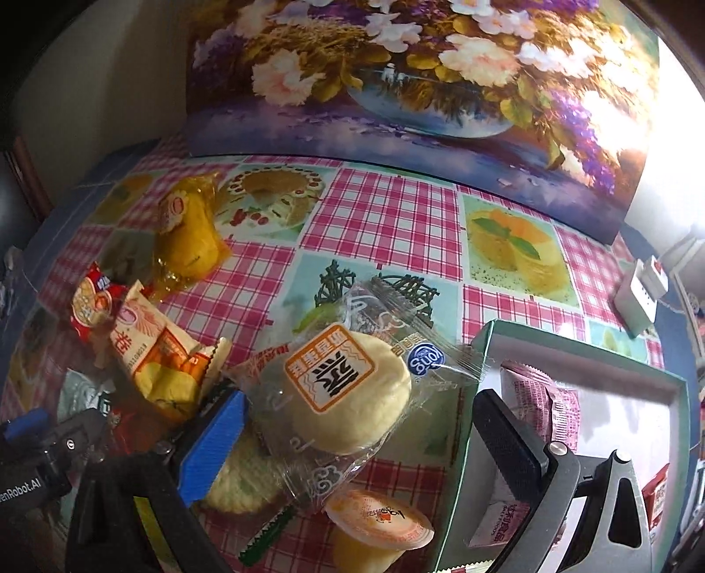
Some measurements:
Compute the norm of the vector from the surface at (x=369, y=384) to the surface at (x=260, y=306). [cm]
10.6 centimetres
What's the z-distance of the surface at (x=293, y=463) from the camera, in cm?
9.6 centimetres
Can you tell me whether the surface at (x=260, y=306) or the surface at (x=413, y=239) is closer to the camera?
the surface at (x=260, y=306)
Which is nearer to us in this shot, the surface at (x=369, y=384) or the surface at (x=165, y=339)?
the surface at (x=369, y=384)
From this vantage point, how far off is the surface at (x=162, y=218), in cm?
15.4 centimetres
Now find how far the surface at (x=162, y=218) is from the surface at (x=422, y=478). [cm]
24.1 centimetres
What distance separates the surface at (x=422, y=478) from the camera, in cm?
12.1 centimetres
